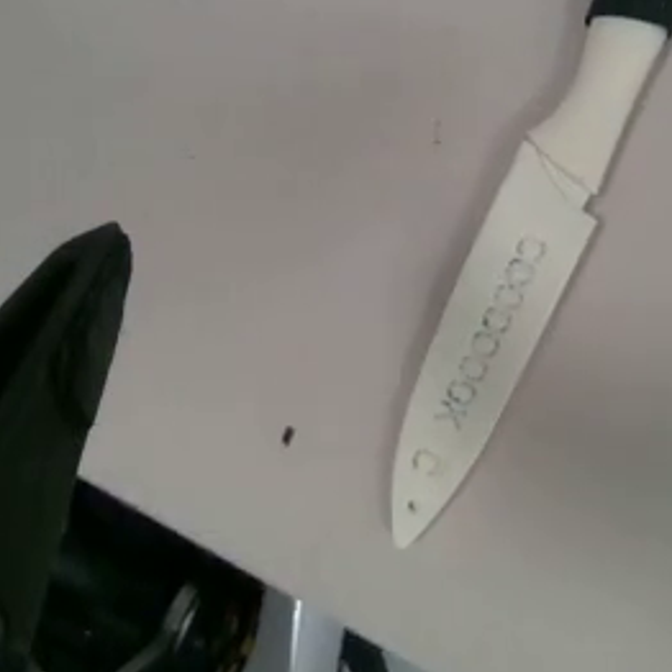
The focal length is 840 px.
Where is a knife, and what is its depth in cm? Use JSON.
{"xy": [521, 260], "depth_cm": 21.6}
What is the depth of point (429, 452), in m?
0.22
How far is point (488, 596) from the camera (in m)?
0.22
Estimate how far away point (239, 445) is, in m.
0.23
